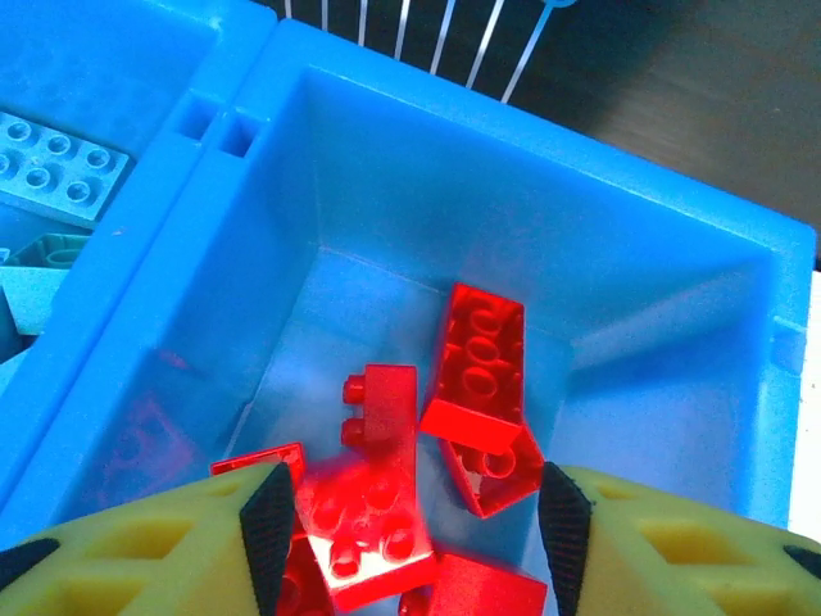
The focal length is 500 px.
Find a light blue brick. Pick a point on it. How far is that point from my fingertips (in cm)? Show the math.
Where the fingertips would meet: at (417, 490), depth ≈ 9.3 cm
Light blue brick: at (51, 161), depth ≈ 20.1 cm
Ahead = object depth − fingertip depth = 20.1 − 9.3 = 10.8 cm
Right of the fingertips ≈ -14.7 cm
Down from the fingertips ≈ -9.4 cm
Total distance = √(ahead² + right² + down²) = √(10.8² + (-14.7)² + (-9.4)²) = 20.5 cm
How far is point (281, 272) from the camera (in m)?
0.17
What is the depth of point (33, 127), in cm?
20.0
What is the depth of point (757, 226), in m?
0.13
